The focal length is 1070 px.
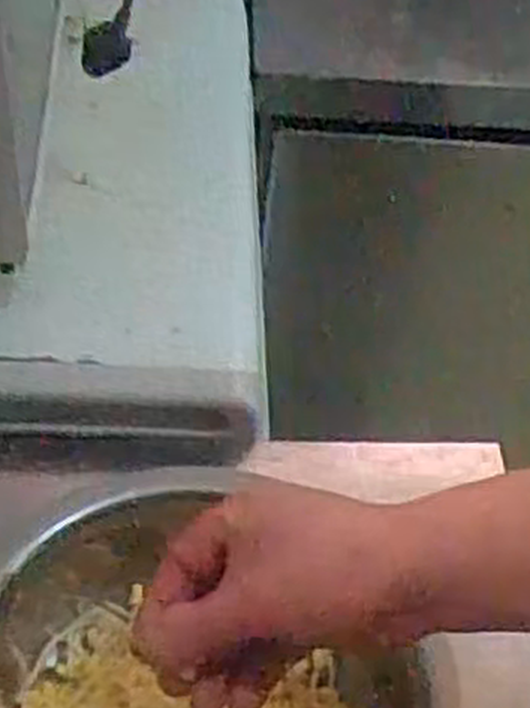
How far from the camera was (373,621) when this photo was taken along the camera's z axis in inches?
17.57

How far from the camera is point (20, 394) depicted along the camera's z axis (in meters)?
0.724

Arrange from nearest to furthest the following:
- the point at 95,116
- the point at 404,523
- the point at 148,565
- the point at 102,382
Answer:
the point at 404,523 < the point at 148,565 < the point at 102,382 < the point at 95,116

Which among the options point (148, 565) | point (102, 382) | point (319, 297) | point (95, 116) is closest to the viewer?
point (148, 565)

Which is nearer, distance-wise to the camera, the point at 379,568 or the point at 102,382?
the point at 379,568

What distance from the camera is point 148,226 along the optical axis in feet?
3.061

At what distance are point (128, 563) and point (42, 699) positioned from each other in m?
0.101

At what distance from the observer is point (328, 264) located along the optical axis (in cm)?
105.4

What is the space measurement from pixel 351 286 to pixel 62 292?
377mm

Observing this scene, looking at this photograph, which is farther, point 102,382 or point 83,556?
point 102,382

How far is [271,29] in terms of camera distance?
4.387 feet

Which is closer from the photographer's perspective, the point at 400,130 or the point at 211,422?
the point at 211,422

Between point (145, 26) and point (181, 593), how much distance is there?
2.464 ft

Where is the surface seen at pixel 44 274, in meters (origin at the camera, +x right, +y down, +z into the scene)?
(-0.150, -0.053, 0.739)

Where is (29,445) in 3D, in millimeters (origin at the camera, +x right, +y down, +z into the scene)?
(-161, 63, 734)

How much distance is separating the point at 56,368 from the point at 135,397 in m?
0.056

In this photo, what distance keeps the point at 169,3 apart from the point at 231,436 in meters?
0.553

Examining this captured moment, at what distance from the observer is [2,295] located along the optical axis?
2.420 ft

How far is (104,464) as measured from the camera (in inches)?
29.11

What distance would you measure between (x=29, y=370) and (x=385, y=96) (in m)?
0.577

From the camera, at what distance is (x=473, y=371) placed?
113.8 centimetres

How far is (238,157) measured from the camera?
3.538 feet

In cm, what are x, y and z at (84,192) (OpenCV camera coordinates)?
(-14.7, -13.1, 89.3)
